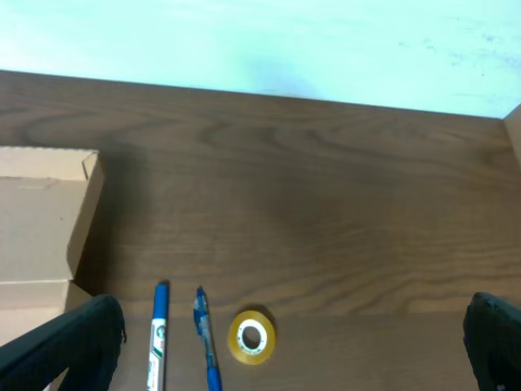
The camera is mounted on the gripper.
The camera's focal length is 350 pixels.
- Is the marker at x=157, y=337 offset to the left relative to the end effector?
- yes
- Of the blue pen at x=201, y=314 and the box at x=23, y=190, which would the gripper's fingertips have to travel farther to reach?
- the box
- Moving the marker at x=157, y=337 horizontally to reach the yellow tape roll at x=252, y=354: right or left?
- right
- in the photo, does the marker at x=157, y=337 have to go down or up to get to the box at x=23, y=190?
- up
